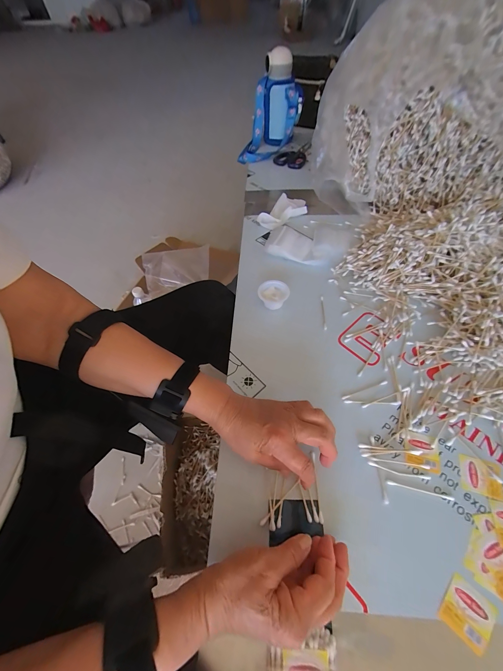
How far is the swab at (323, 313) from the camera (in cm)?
45.3
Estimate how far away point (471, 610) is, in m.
0.25
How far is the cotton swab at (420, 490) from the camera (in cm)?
30.3
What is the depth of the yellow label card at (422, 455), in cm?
32.5
